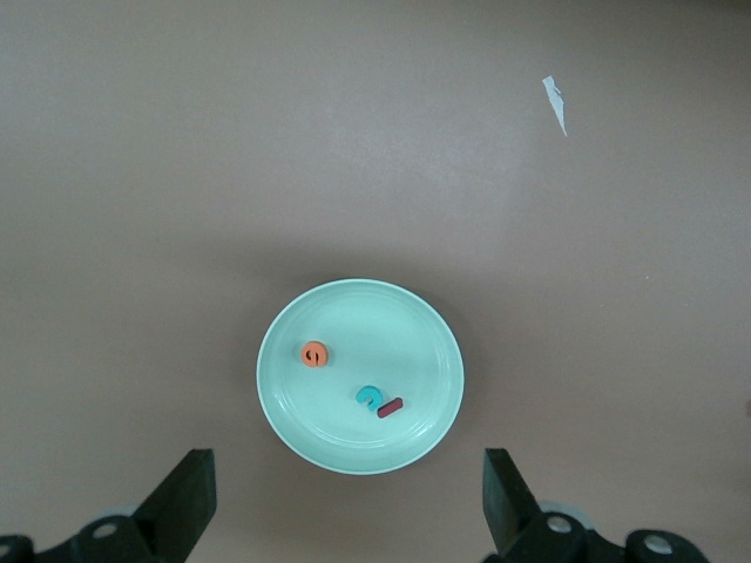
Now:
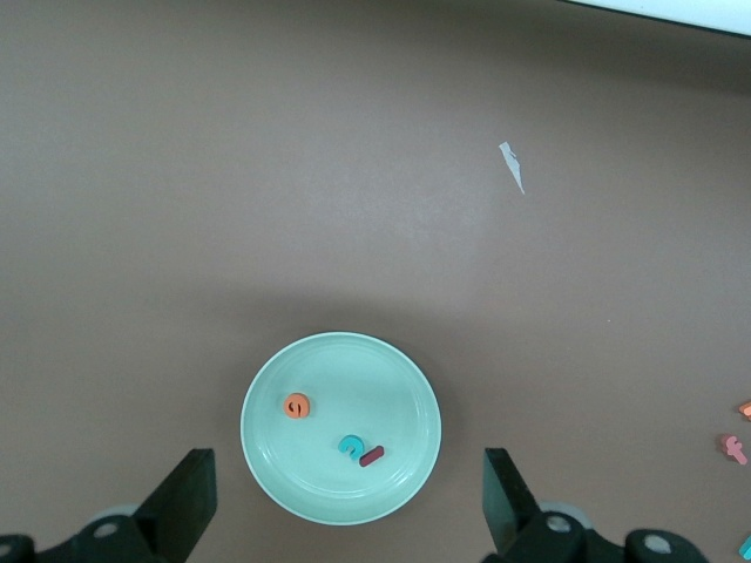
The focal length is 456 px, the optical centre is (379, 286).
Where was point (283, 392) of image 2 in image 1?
[300, 340]
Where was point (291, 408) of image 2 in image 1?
[309, 357]
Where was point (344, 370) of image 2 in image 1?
[364, 319]
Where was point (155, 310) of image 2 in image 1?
[167, 250]
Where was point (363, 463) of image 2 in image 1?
[381, 414]
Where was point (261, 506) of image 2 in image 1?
[276, 452]
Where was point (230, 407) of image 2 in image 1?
[246, 353]
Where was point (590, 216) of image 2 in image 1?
[637, 162]
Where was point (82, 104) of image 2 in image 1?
[83, 20]
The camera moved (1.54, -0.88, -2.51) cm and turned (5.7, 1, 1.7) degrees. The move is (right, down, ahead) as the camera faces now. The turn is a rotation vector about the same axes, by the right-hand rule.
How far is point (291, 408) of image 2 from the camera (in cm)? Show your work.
In image 1: (309, 357)
Lens distortion: small
Corrected for the turn = (309, 357) rotated by (-5.7, -1, -1.7) degrees = (302, 407)
Parallax in x = 302 - 291 = 11 px
Pixels from centre = 302 - 379 = -77 px
Depth = (focal length * move right - pixels from centre * move ahead) / parallax = (456 * 1.54 - (-77) * (-2.51)) / 11 = (702.24 - 193.27) / 11 = 508.97 / 11 = 46.3 cm
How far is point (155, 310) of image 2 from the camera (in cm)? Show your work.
In image 1: (167, 250)
Lens distortion: small
Corrected for the turn = (167, 250) rotated by (-5.7, -1, -1.7) degrees = (157, 302)
Parallax in y = 302 - 310 = -8 px, too small to triangulate
Estimated depth: about 46.2 cm
